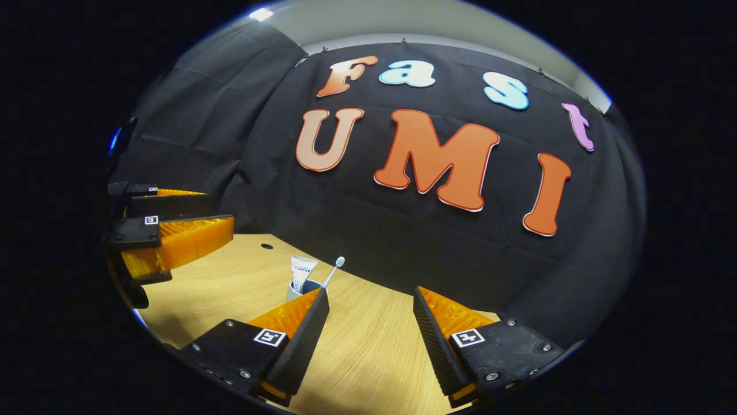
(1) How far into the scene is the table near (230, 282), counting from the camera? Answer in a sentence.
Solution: From the lens, the table near (230, 282) is about 0.367 m away.
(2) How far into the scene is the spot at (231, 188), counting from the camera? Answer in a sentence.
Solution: From the lens, the spot at (231, 188) is about 0.656 m away.
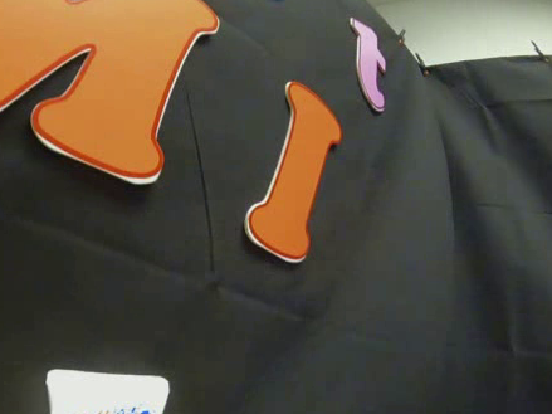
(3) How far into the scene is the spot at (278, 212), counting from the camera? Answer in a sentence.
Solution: From the lens, the spot at (278, 212) is about 0.605 m away.
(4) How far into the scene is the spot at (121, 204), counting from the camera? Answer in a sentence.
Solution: From the lens, the spot at (121, 204) is about 0.410 m away.
